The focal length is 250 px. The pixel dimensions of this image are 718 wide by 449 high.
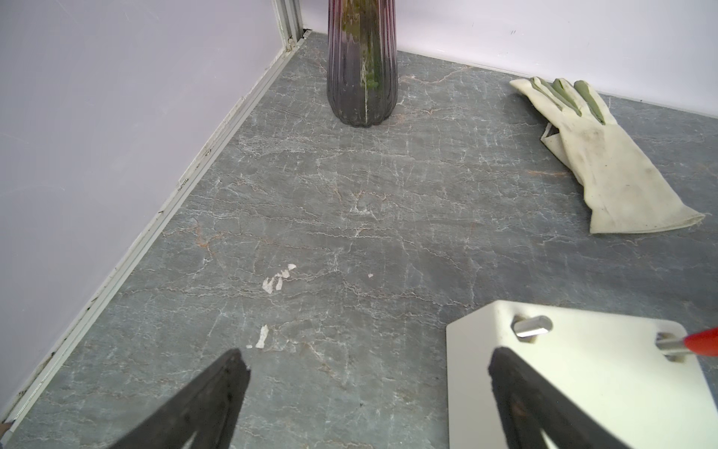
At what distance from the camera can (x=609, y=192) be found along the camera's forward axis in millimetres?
306

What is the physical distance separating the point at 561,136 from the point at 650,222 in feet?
0.442

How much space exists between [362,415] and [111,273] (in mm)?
298

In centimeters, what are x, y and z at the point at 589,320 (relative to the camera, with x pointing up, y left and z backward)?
(-5.4, -13.3, -14.7)

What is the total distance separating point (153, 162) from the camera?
0.313 metres

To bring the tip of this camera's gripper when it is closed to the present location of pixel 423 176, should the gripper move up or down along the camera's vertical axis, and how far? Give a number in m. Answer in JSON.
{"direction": "up", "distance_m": 0.105}

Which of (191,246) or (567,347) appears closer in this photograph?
(567,347)

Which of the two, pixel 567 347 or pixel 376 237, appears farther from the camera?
pixel 376 237

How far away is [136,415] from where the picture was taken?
0.218 m

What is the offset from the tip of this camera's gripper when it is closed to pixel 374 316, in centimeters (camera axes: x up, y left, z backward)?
(-3.9, -1.2, -15.8)

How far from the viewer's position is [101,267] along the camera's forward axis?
0.275 m

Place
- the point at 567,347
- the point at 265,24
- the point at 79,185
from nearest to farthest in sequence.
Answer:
1. the point at 567,347
2. the point at 79,185
3. the point at 265,24

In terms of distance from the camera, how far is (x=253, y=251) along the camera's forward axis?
0.284 meters

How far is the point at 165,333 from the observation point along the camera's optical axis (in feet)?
0.811

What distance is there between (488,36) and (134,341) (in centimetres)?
61.6

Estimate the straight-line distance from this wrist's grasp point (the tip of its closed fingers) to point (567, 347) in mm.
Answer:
125

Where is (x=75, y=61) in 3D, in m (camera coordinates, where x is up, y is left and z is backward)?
(0.140, 0.268, -0.235)

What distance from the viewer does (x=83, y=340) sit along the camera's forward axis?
24.5 cm

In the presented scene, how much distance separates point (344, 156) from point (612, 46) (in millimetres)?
435

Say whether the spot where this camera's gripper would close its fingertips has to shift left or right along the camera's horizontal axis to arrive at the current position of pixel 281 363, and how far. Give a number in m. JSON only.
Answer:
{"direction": "left", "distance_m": 0.076}

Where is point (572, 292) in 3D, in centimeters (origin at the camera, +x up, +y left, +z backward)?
(-7.0, -22.0, -26.3)

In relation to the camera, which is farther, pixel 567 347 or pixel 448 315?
pixel 448 315

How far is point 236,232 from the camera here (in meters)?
0.294

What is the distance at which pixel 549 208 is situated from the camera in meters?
0.307

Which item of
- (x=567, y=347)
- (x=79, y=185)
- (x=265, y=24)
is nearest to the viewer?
(x=567, y=347)

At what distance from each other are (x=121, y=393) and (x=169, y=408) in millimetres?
249

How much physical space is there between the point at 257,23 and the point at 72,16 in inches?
10.42
